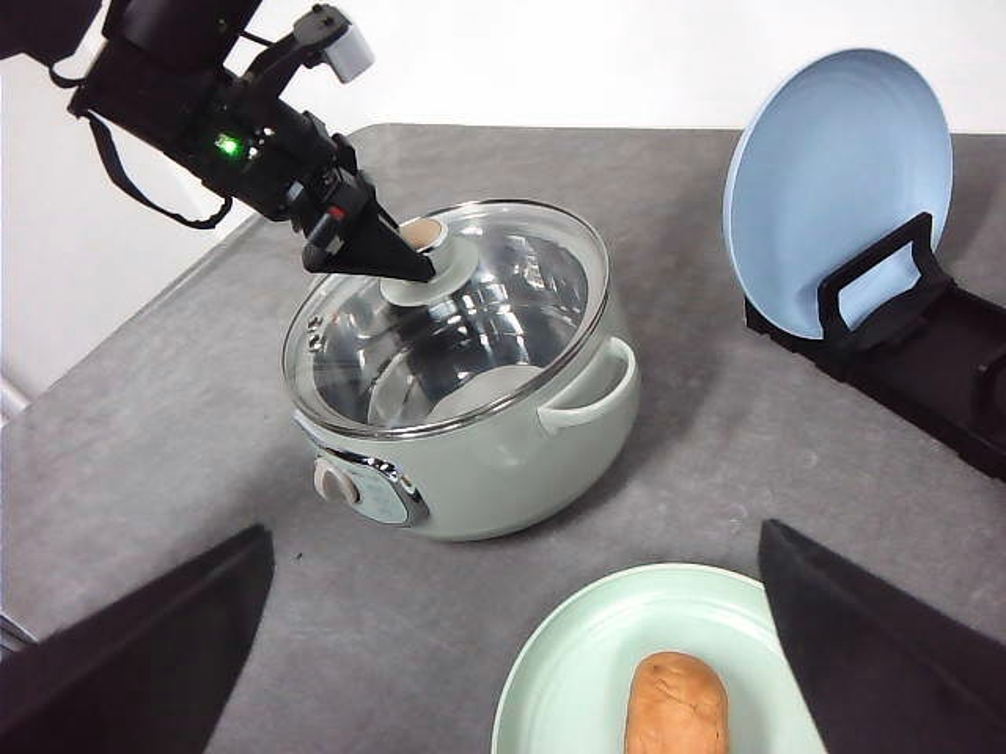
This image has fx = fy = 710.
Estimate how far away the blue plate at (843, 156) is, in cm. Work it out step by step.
True size ~ 19.0 cm
Opposite edges: (735, 263), (938, 102)
Size in the image = sqrt((938 - 735)**2 + (263 - 102)**2) = 259 px
Depth = focal length * true size / size in the image = 710 * 19.0 / 259 = 52.1 cm
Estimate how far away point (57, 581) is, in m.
0.612
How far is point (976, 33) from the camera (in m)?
0.619
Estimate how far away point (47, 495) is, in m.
0.696
